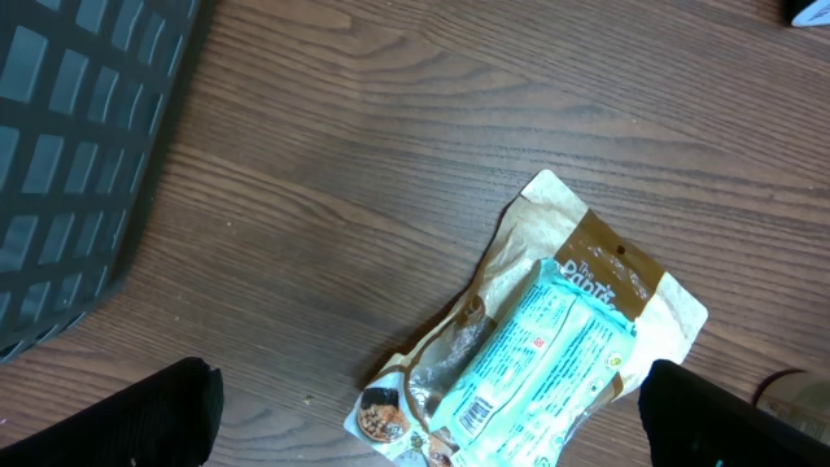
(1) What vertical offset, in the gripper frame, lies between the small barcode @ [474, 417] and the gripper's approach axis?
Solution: 140 mm down
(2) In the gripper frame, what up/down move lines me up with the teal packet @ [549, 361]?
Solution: 107 mm down
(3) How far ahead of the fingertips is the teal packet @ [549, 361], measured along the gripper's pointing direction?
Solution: 122 mm
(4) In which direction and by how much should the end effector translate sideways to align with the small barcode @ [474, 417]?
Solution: 36 mm to the right
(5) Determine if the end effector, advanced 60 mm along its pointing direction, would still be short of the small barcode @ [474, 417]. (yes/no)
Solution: yes
